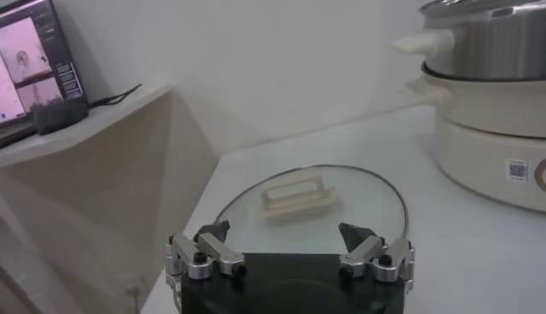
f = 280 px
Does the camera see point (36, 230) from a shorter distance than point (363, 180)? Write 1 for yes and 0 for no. 0
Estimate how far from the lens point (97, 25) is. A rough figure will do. Approx. 63 centimetres
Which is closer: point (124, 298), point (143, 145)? Point (143, 145)
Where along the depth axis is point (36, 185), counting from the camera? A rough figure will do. Approx. 85 centimetres
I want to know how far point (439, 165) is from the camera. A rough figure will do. Approx. 40 centimetres
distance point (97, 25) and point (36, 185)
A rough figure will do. Approx. 55 centimetres
